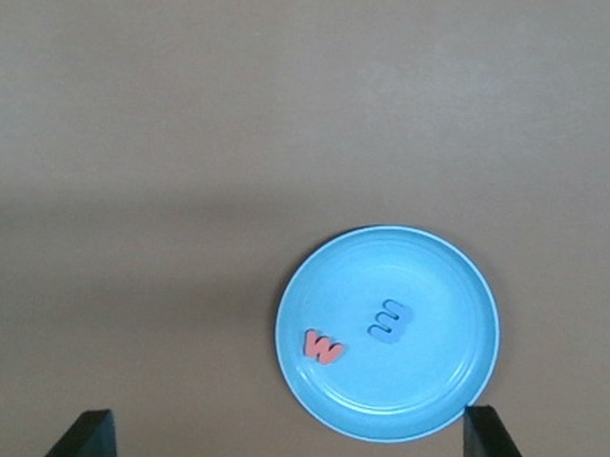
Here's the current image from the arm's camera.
Prompt: Ignoring left-right and up-down, how far ahead of the fingers along the approach axis is the blue plate seen at (450, 291) in cm? No need to be exact. Spell it out.
Response: thirty-six centimetres

Prompt: With respect to the gripper, is the blue plate seen at (450, 291) located on the left or on the right?
Response: right

